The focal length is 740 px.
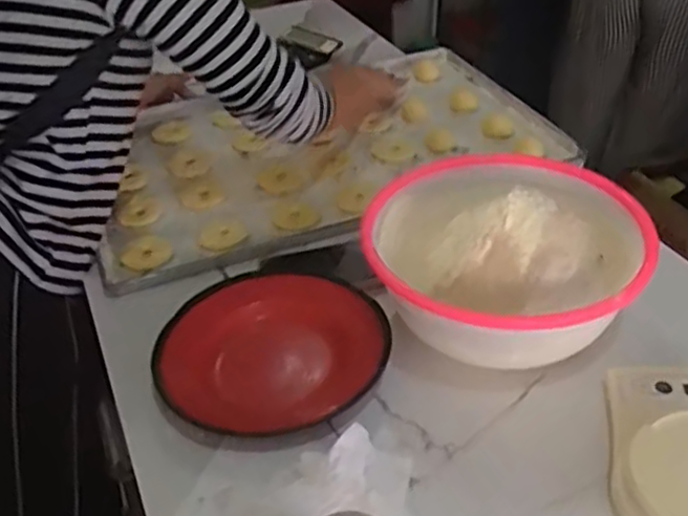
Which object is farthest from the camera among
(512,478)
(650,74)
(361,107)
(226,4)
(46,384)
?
(650,74)

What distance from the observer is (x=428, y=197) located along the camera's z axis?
0.746 metres

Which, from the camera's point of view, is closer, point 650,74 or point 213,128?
point 213,128

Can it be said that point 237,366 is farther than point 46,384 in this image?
No

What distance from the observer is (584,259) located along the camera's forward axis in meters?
0.656

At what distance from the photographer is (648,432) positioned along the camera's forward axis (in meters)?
0.566

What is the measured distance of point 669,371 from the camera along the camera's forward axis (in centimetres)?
63.8

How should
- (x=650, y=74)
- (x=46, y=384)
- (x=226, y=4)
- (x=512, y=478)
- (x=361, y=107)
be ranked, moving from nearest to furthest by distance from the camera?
1. (x=512, y=478)
2. (x=226, y=4)
3. (x=46, y=384)
4. (x=361, y=107)
5. (x=650, y=74)

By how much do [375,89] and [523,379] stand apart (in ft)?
1.780

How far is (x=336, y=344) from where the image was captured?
691mm

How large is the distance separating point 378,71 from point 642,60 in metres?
0.823

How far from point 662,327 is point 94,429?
0.670m

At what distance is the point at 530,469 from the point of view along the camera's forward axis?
1.988ft

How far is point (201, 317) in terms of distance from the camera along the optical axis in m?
0.729

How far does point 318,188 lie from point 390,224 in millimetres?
209

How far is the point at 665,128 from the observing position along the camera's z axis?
1688 millimetres

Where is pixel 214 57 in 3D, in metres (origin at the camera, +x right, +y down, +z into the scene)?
(-0.136, -0.211, 0.790)

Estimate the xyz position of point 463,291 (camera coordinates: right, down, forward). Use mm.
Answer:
(106, 29, 659)

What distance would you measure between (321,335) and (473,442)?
176mm

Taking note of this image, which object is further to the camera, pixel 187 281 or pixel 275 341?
pixel 187 281

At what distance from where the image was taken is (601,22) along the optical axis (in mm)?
1619

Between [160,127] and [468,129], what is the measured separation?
1.354 ft

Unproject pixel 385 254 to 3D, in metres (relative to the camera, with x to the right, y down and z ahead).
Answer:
(0.039, -0.003, 0.702)
